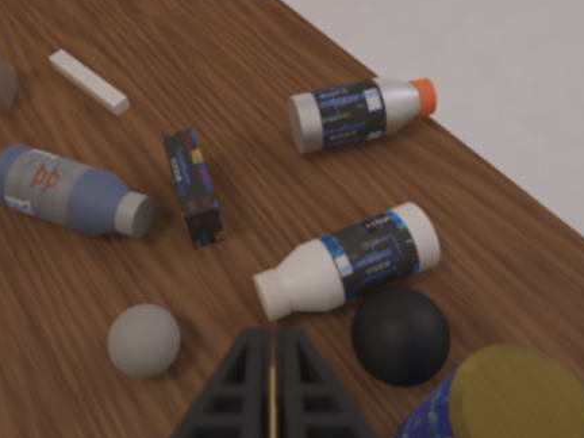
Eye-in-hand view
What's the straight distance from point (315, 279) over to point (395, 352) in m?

About 0.062 m

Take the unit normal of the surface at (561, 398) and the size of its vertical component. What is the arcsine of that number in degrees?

About 90 degrees

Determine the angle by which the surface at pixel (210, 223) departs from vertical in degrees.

About 0 degrees

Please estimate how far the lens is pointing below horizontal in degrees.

About 60 degrees

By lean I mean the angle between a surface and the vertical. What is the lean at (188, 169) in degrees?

About 90 degrees

